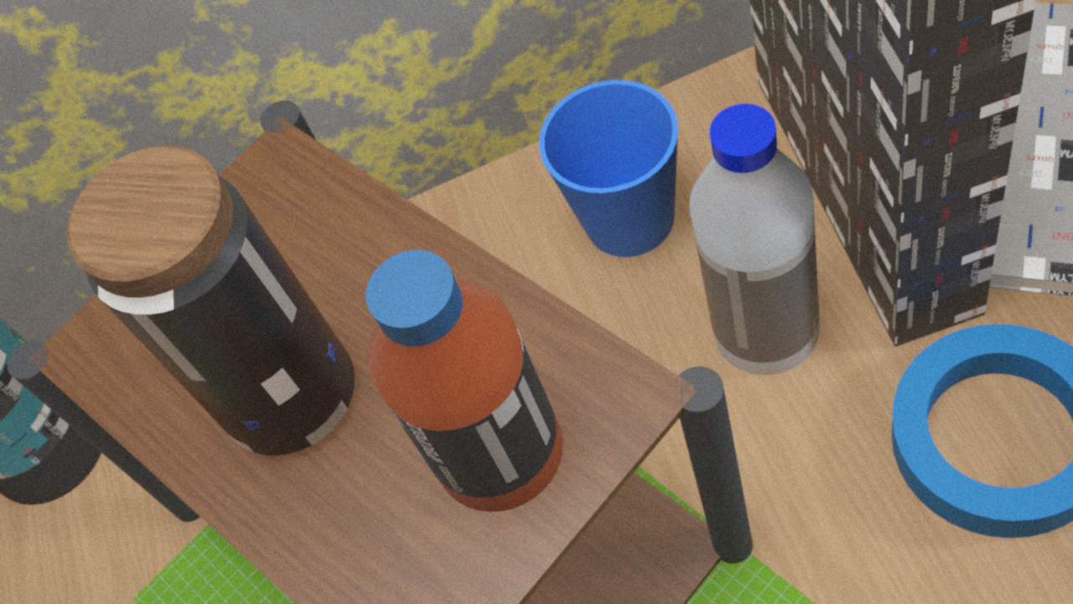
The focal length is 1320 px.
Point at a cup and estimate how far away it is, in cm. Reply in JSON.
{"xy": [614, 154], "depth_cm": 80.3}
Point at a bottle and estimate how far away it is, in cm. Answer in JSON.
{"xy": [756, 245], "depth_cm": 63.0}
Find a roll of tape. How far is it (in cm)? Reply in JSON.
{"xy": [939, 475], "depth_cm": 66.6}
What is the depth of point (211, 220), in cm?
45.0
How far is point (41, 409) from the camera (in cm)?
74.7
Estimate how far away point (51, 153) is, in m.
0.991
